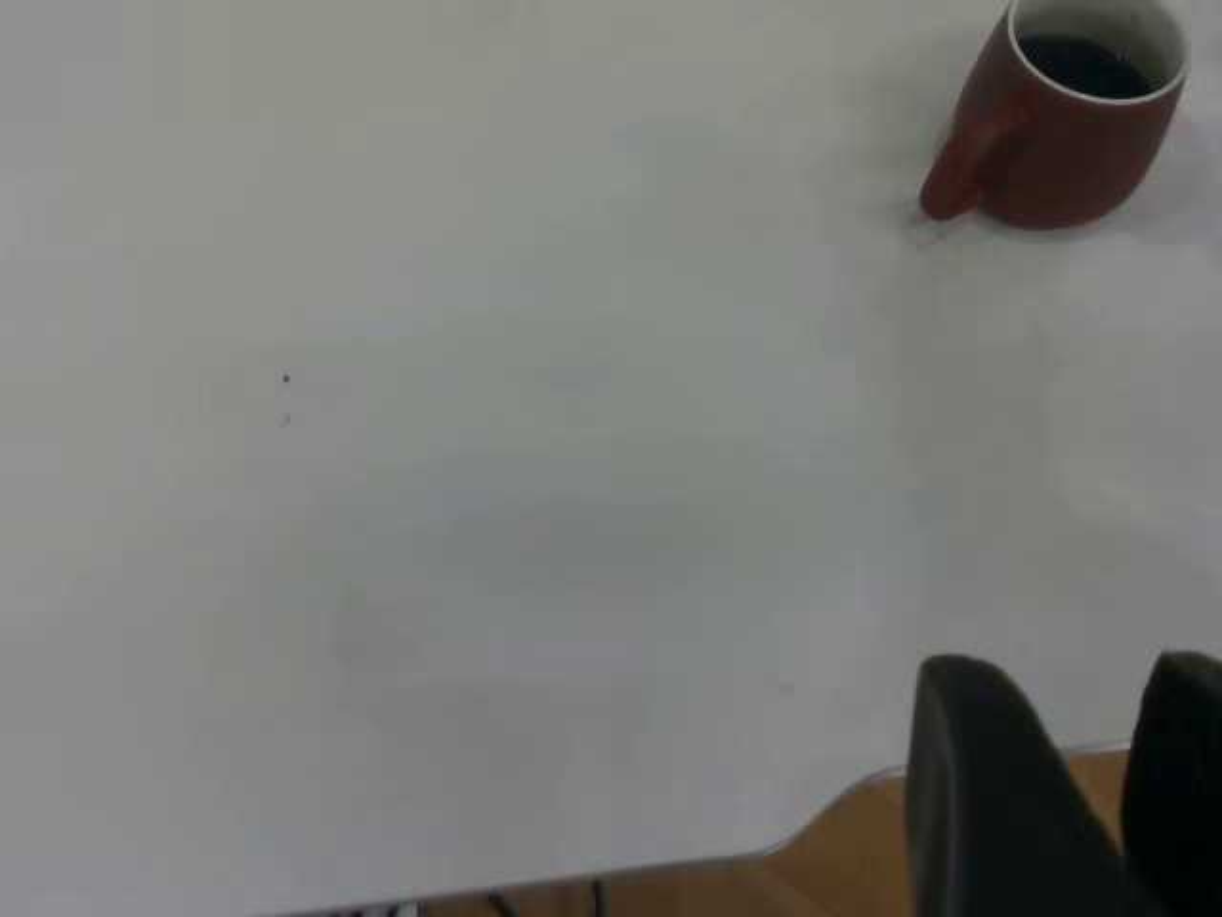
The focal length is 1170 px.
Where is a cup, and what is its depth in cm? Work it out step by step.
Pixel: (1060, 134)
Endpoints: (969, 78), (1156, 155)
Apparent size = sqrt((1156 - 969)**2 + (155 - 78)**2) = 202 px
Actual size ~ 8.9 cm
Distance = focal length * actual size / apparent size = 1170 * 8.9 / 202 = 51.5 cm
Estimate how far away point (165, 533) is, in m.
0.500
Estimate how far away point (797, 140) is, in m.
0.591
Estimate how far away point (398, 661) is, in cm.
47.4
